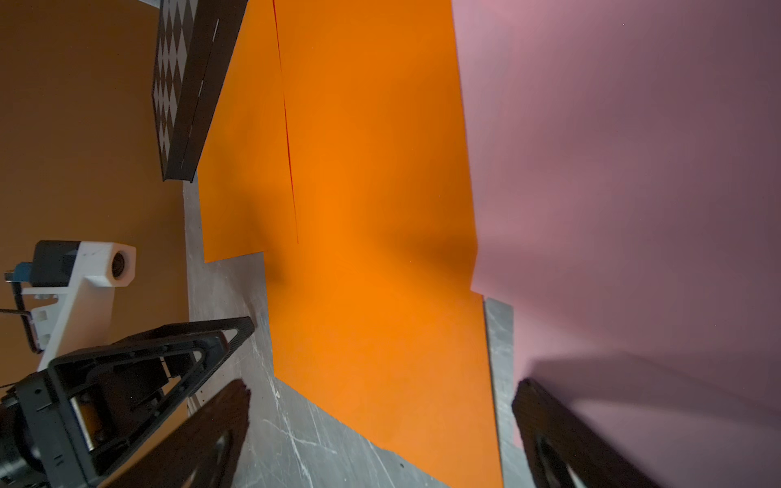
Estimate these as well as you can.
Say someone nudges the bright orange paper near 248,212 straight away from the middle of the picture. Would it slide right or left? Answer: left
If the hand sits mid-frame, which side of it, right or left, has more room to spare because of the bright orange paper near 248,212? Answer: right
